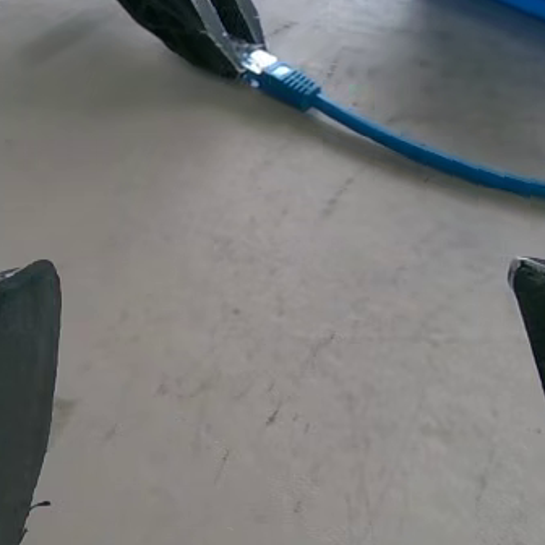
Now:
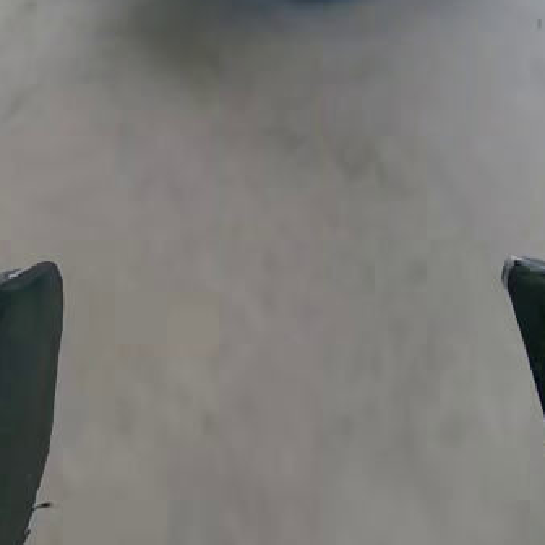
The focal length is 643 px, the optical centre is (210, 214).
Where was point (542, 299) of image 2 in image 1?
on the gripper
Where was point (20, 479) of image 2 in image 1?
on the gripper
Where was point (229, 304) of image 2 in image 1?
out of view
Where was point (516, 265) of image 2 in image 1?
on the gripper
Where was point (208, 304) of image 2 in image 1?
out of view
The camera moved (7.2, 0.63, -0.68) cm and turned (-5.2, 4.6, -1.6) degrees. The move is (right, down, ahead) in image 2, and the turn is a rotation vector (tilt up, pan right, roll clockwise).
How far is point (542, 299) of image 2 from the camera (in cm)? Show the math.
Match in image 1: it moves with the camera, so can't triangulate
Depth by eye: about 8.9 cm
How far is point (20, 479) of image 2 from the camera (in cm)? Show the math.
Match in image 1: it moves with the camera, so can't triangulate
Depth by eye: about 8.0 cm
